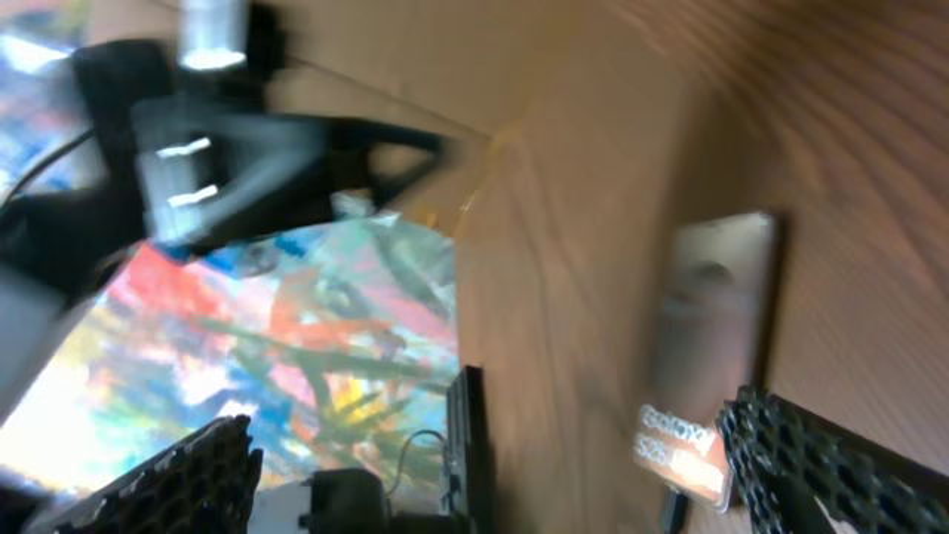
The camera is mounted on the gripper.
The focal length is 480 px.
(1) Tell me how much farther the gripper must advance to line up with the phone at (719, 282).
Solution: 7.4in
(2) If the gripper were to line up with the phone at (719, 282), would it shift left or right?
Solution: right
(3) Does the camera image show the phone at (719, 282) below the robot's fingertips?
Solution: no
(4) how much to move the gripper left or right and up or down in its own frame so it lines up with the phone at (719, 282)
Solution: right: 5.9in and down: 2.3in
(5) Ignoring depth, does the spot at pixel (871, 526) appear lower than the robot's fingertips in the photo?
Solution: yes
